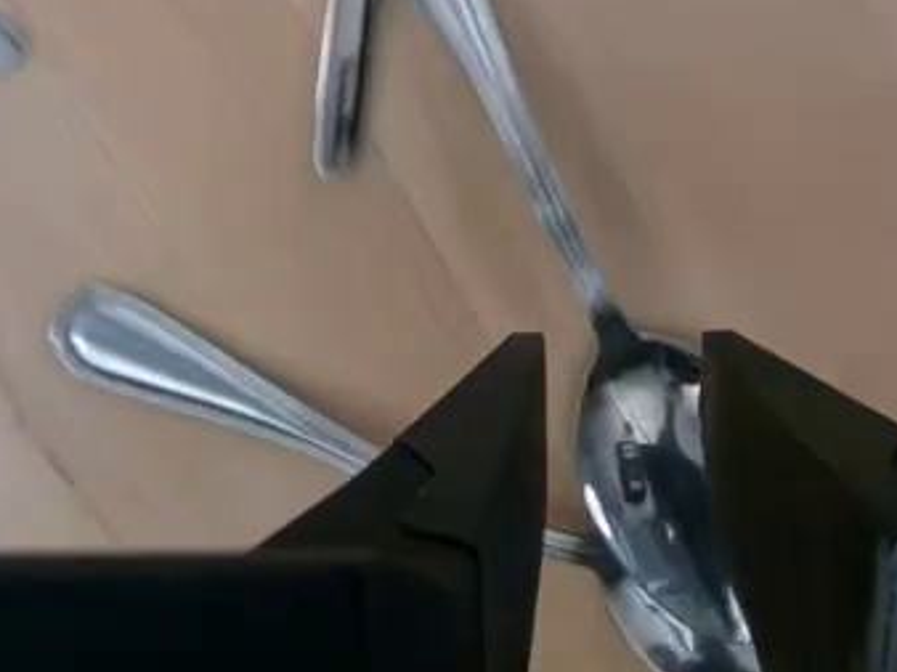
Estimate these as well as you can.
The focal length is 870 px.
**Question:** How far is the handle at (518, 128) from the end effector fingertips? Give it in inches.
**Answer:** 2.8

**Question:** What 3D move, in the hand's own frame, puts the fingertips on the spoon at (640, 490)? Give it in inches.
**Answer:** 0.4 right, 2.2 down and 2.1 forward

